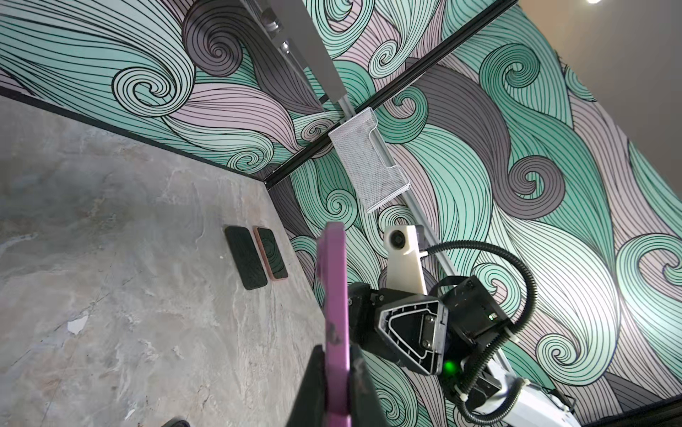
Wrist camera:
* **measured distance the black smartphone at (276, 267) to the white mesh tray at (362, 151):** 417 mm
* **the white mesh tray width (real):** 142 mm
